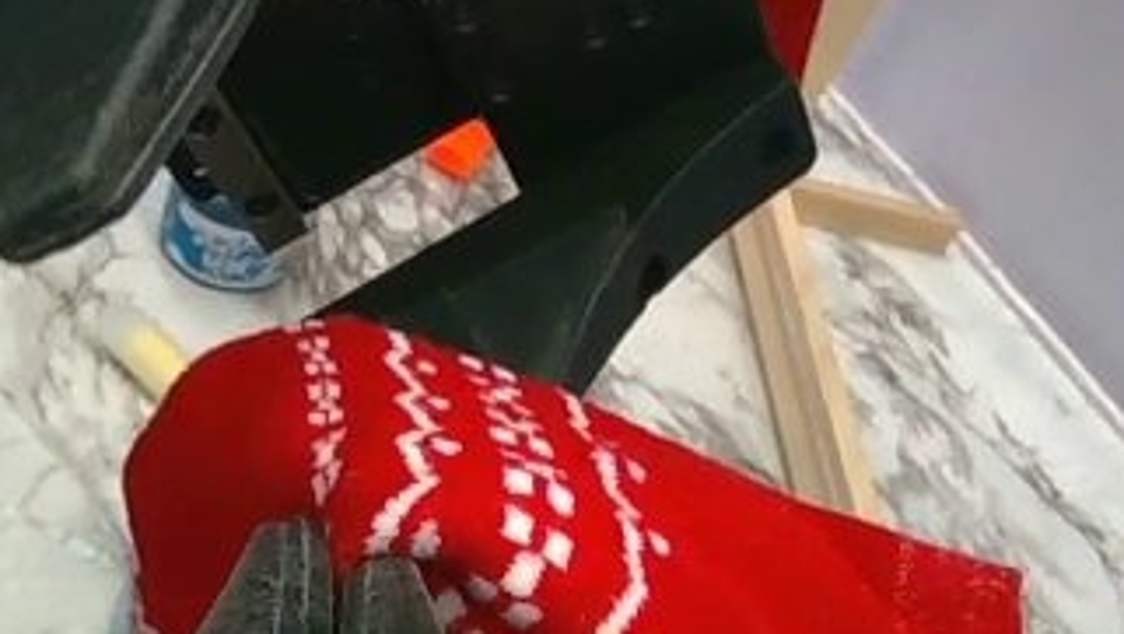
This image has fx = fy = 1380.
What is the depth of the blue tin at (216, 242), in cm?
62.4
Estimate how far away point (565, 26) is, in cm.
21.9
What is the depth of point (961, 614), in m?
0.17
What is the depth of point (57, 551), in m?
0.51
